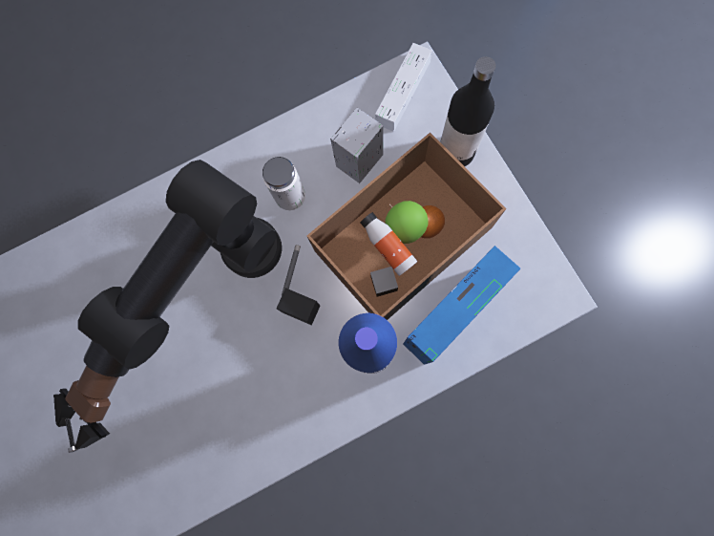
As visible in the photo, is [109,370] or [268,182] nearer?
[109,370]

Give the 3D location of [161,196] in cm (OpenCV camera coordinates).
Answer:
(-41.1, -15.1, 108.0)

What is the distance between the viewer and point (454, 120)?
897 millimetres

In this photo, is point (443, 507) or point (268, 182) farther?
point (443, 507)

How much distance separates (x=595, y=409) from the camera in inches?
63.97

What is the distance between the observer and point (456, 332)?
0.820m

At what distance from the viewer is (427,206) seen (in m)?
0.988

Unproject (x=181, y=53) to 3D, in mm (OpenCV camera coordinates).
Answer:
(-670, -818, 1958)

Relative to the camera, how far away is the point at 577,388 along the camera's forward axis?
1.640m

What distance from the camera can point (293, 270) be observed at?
1026 millimetres

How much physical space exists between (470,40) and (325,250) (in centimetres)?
129.2

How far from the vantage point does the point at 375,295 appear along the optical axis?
3.322 feet

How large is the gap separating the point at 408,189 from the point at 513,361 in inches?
34.06

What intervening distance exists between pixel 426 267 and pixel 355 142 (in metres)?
0.278

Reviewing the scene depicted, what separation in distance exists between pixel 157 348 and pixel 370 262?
0.426 meters

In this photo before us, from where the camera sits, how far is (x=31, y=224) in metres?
1.840

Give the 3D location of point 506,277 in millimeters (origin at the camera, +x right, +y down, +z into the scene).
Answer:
(242, 15, 834)

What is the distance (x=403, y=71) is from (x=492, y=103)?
0.896 ft

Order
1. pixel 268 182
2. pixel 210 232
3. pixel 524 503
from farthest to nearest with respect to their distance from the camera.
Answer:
pixel 524 503, pixel 268 182, pixel 210 232

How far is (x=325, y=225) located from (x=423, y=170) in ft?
0.865

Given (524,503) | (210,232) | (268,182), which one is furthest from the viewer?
(524,503)

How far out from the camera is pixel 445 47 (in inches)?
75.35
